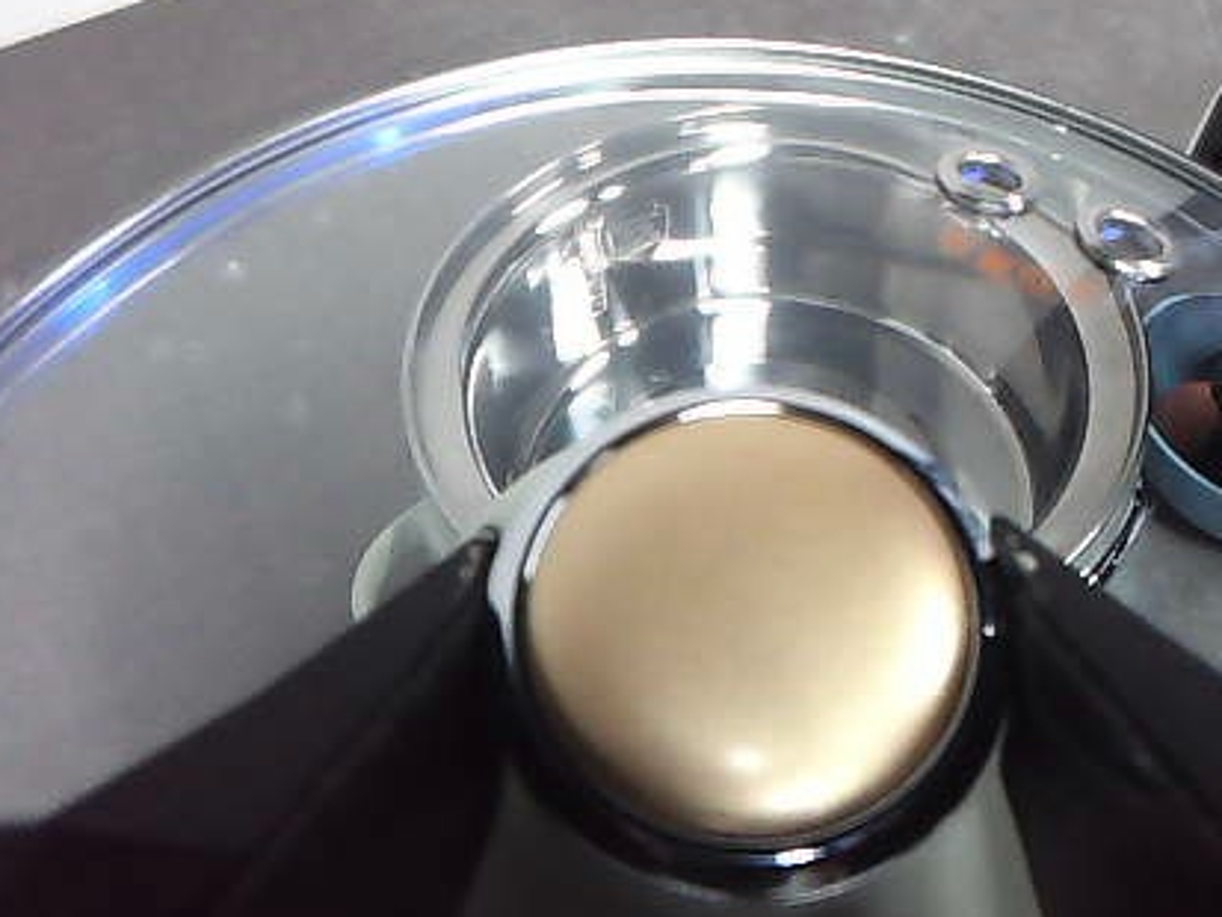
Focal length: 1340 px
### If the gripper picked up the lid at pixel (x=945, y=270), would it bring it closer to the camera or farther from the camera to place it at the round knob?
closer

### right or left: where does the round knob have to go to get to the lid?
right

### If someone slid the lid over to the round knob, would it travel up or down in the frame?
down

